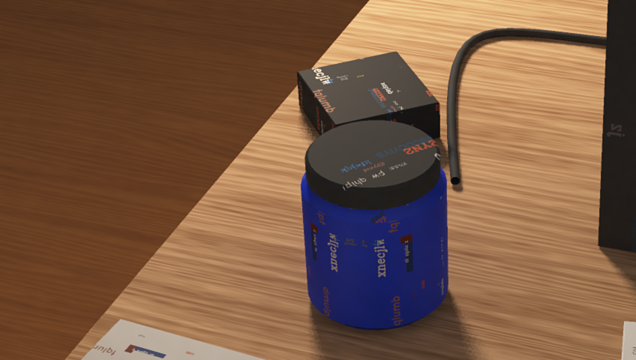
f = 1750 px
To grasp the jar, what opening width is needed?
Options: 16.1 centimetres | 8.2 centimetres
8.2 centimetres
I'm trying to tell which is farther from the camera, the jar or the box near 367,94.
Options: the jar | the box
the box
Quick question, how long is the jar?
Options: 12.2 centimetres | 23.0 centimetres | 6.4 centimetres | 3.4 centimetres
12.2 centimetres
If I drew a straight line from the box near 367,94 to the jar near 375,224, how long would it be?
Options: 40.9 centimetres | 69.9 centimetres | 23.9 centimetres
23.9 centimetres
